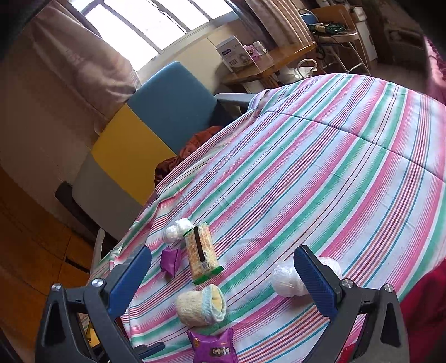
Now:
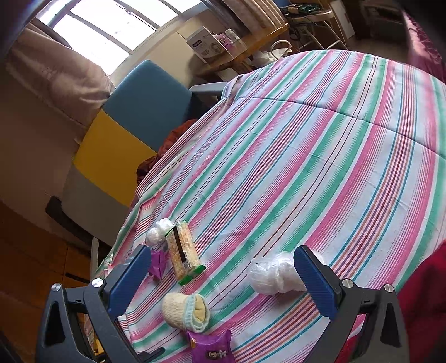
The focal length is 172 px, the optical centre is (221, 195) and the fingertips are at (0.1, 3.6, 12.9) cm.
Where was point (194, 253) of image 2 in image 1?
[213, 254]
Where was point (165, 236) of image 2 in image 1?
[183, 235]
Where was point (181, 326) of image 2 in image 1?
[199, 318]
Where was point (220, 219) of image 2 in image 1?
[243, 224]
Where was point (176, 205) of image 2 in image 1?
[197, 206]
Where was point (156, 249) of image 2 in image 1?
[172, 247]
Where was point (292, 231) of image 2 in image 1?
[311, 241]
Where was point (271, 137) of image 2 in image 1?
[297, 153]
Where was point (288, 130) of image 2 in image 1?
[313, 149]
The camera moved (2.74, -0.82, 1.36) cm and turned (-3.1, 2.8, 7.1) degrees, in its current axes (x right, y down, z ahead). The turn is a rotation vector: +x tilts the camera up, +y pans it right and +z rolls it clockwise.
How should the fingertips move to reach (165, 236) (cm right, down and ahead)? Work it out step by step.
In image 1: (183, 235)
Lens distortion: too large to triangulate
Estimated depth ≈ 31.1 cm
Right of the camera ≈ -10.9 cm
Down from the camera ≈ 7.9 cm
From the fingertips = (right, down, depth) - fingertips = (-10.9, 7.9, 31.1) - (0.1, 3.6, 12.9) = (-11.0, 4.3, 18.2) cm
Between the fingers? no
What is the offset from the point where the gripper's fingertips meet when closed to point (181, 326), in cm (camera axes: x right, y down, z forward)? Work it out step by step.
In image 1: (199, 318)
Lens distortion: too large to triangulate
Estimated depth ≈ 16.7 cm
Right of the camera ≈ -5.2 cm
Down from the camera ≈ 16.7 cm
From the fingertips = (right, down, depth) - fingertips = (-5.2, 16.7, 16.7) - (0.1, 3.6, 12.9) = (-5.3, 13.1, 3.8) cm
Between the fingers? no
